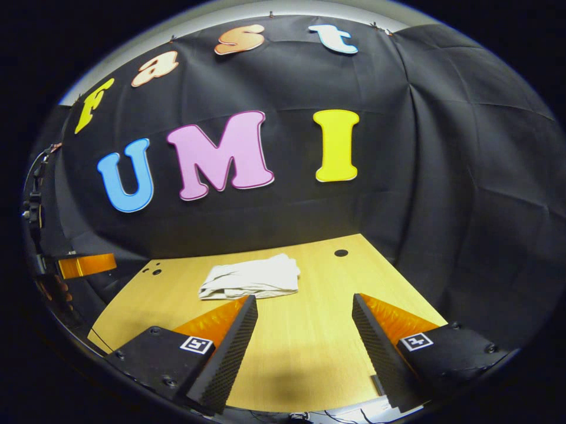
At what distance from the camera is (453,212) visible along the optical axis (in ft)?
1.658

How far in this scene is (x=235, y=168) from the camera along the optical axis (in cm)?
62.7

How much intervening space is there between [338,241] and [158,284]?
816 millimetres

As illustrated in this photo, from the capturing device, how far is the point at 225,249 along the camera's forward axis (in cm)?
79.2

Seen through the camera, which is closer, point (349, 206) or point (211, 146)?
point (211, 146)

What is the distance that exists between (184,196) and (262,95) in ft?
1.621

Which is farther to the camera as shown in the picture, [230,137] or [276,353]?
[230,137]

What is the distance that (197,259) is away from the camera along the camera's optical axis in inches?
31.63

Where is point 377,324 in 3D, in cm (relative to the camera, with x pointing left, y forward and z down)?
(-5.6, 8.6, 7.8)

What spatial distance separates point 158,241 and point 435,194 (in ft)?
3.971

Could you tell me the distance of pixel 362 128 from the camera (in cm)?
59.6

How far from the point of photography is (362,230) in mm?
809

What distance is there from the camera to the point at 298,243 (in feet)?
2.646

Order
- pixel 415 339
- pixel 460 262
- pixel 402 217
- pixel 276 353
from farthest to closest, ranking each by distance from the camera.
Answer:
1. pixel 402 217
2. pixel 460 262
3. pixel 276 353
4. pixel 415 339

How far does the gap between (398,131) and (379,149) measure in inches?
5.24

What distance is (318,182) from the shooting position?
0.681 m

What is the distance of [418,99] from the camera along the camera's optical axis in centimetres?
50.9

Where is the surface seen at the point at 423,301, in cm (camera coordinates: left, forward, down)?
(-36.8, 34.6, 27.3)

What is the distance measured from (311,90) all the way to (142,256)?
114.2cm

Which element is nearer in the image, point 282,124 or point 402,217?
point 282,124

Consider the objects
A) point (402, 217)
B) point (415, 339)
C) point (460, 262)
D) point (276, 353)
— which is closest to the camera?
point (415, 339)

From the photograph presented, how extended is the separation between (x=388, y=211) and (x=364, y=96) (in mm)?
557

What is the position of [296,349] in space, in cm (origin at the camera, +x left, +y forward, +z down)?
(-2.1, 31.7, 34.8)
